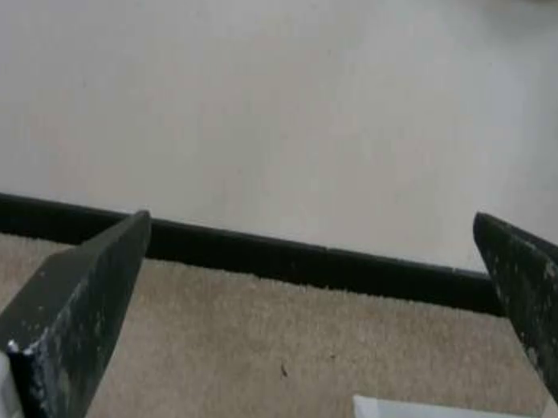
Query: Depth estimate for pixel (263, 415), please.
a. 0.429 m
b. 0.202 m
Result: a. 0.429 m
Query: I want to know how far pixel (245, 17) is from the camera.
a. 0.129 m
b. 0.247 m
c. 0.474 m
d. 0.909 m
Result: c. 0.474 m
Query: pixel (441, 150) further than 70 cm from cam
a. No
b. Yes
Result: a. No
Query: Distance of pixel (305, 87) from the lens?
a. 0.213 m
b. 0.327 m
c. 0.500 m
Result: c. 0.500 m
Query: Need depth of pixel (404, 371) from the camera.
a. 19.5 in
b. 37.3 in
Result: a. 19.5 in
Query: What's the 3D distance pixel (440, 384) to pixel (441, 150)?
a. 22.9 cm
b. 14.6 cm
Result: a. 22.9 cm
